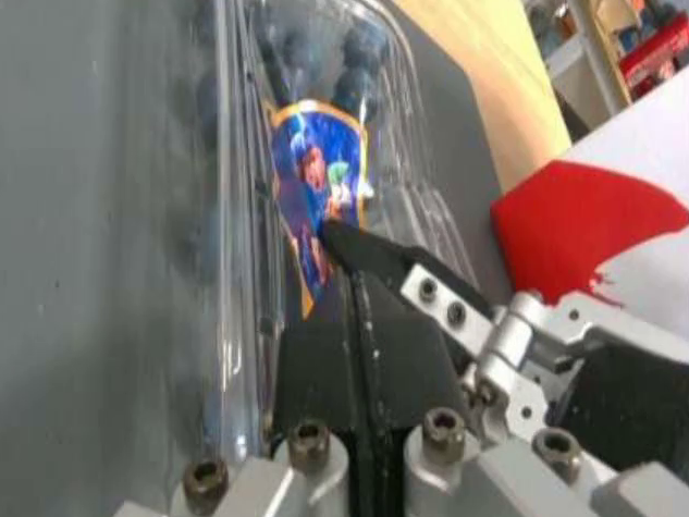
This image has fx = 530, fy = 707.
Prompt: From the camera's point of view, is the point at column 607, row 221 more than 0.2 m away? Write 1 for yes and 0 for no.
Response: 1

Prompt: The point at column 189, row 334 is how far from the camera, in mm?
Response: 150 mm.

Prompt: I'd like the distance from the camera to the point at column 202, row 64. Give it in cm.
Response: 19.2 cm.

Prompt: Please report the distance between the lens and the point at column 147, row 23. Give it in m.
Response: 0.177 m.

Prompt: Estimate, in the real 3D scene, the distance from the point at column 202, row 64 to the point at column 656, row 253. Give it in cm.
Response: 24.1 cm.

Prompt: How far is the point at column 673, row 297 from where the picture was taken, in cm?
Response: 28.0 cm.

